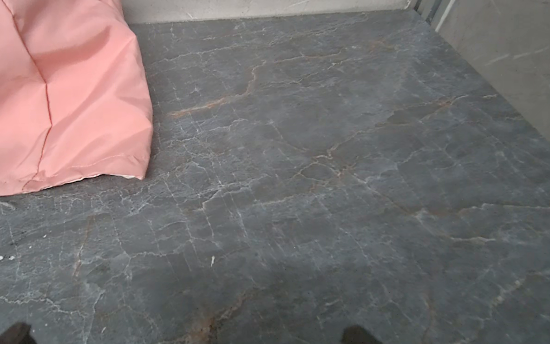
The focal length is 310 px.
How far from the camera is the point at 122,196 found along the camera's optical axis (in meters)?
0.205

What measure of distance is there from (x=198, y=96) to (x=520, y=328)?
25.1cm

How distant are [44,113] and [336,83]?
0.263 meters

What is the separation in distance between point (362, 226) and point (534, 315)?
0.088m

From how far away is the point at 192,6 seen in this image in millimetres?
389

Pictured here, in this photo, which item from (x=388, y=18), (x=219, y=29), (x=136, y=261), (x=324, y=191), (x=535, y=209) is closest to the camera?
(x=136, y=261)

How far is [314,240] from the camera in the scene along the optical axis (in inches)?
8.42

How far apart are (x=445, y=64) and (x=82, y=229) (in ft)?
1.188

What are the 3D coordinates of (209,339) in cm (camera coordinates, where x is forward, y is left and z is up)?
(16.6, 3.6, -8.3)

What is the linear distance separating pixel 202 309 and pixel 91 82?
182mm

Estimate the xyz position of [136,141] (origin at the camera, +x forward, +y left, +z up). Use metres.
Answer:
(0.213, 0.102, 0.021)

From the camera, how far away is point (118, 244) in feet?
0.604

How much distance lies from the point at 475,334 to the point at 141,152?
215 millimetres

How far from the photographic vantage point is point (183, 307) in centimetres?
17.2

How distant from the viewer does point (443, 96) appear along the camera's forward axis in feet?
1.070

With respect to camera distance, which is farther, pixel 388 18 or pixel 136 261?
pixel 388 18

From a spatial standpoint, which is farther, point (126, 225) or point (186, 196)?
point (186, 196)

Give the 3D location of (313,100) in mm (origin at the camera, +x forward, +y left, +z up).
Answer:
(300, -31, 60)

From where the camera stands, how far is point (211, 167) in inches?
9.23

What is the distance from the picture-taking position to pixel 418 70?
0.348 meters

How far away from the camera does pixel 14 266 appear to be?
0.530ft

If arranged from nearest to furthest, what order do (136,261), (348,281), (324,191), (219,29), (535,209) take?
(136,261) < (348,281) < (324,191) < (535,209) < (219,29)

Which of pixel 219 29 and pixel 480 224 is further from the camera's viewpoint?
pixel 219 29
